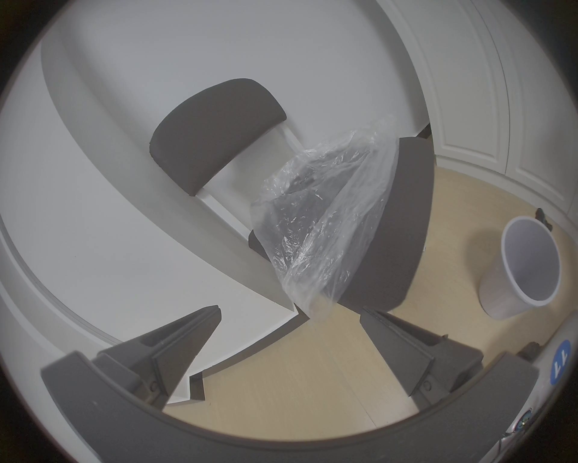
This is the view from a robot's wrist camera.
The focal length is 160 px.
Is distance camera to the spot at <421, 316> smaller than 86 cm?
yes
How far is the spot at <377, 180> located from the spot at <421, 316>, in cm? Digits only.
49.6
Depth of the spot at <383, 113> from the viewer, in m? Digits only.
0.616
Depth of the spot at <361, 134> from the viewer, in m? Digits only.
0.282
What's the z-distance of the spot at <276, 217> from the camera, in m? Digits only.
0.252
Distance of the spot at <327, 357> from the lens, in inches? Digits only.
18.3
